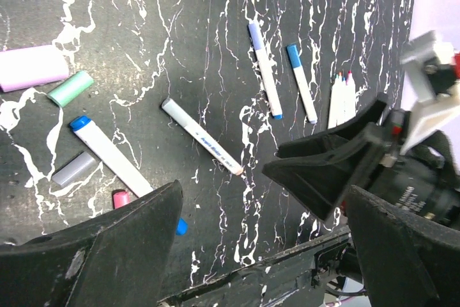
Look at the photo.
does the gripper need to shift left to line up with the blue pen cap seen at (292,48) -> nope
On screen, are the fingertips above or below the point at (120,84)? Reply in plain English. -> In the photo, the fingertips are below the point at (120,84).
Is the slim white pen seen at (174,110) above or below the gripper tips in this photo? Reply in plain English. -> In the photo, the slim white pen seen at (174,110) is above the gripper tips.
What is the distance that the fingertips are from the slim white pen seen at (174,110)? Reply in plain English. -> 159mm from the fingertips.
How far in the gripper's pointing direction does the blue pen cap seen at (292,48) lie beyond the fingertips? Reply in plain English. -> Still 271mm.
